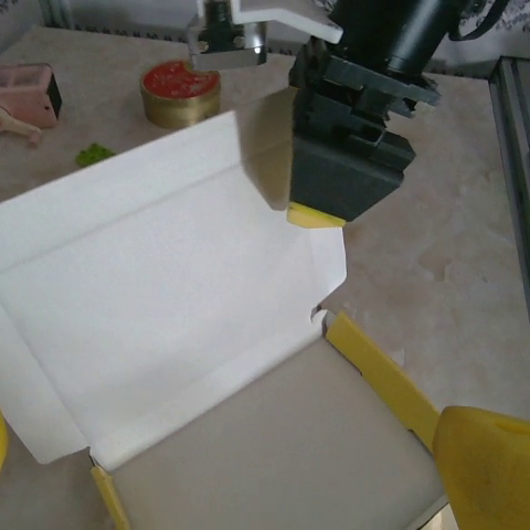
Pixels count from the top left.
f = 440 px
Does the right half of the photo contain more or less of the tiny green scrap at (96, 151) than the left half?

Less.

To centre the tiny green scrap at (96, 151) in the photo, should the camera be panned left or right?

Left.

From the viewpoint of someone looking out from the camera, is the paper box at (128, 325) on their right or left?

Left.

